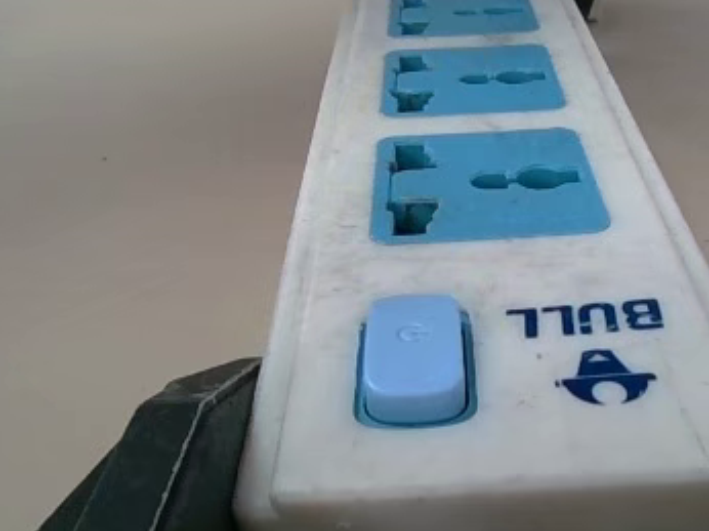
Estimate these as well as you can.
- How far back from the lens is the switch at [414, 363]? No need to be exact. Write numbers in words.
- three inches
